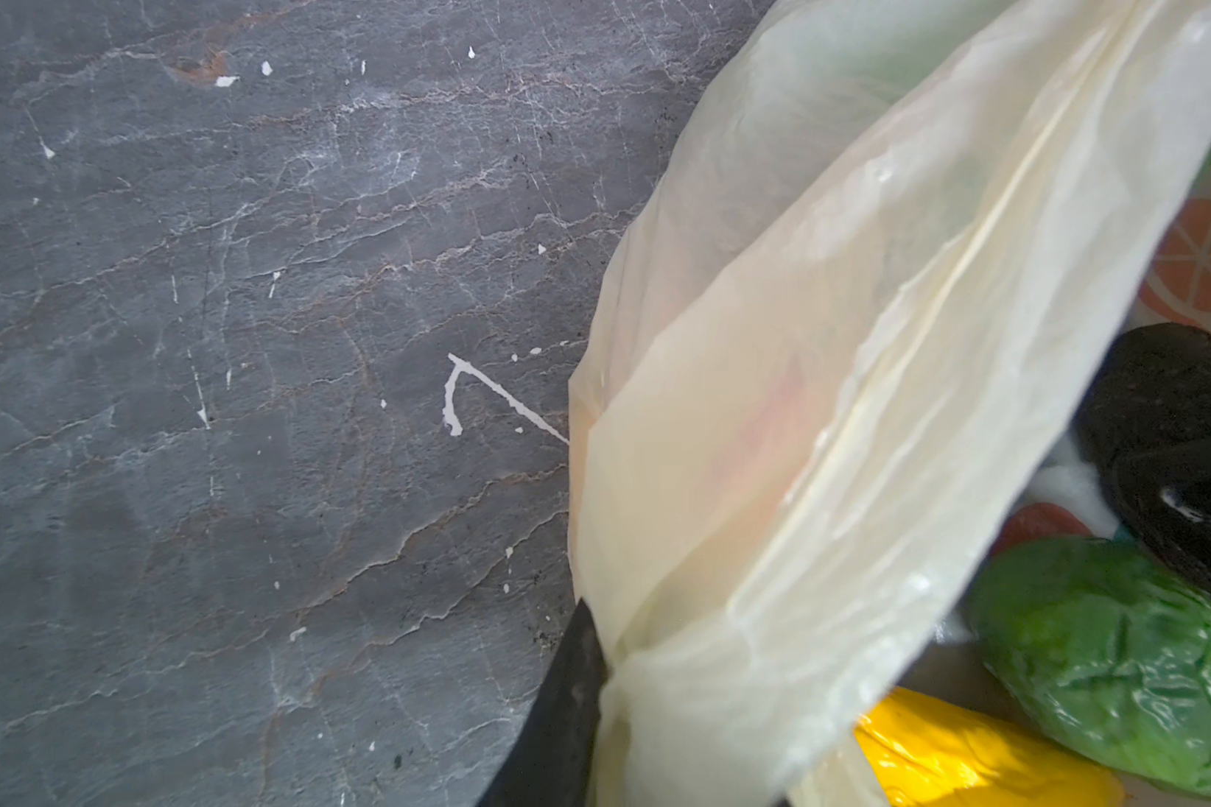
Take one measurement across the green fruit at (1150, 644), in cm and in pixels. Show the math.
Real size ≈ 5.2 cm
Edges: (1077, 752), (1191, 586)
Apparent size = sqrt((1191 - 1077)^2 + (752 - 586)^2) = 201 px
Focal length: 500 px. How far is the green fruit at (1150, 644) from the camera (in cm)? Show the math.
Distance = focal length * real size / apparent size = 500 * 5.2 / 201 = 12.9 cm
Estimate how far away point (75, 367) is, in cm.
15.9
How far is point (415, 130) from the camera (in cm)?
18.8
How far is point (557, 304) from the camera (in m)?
0.178
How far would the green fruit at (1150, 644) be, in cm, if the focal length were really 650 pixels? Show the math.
Distance = focal length * real size / apparent size = 650 * 5.2 / 201 = 16.8 cm
